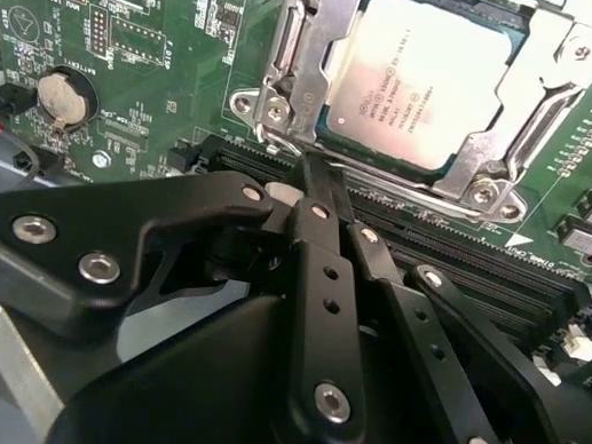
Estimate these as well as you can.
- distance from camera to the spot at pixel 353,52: 12.6 centimetres.
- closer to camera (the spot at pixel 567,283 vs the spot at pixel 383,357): The spot at pixel 383,357.
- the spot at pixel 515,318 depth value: 17.2 centimetres.
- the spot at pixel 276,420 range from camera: 6.4 centimetres.
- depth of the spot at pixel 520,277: 16.2 centimetres.
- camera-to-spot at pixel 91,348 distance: 6.9 centimetres.
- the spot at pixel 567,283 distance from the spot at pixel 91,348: 15.4 centimetres.
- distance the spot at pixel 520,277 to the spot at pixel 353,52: 9.9 centimetres.
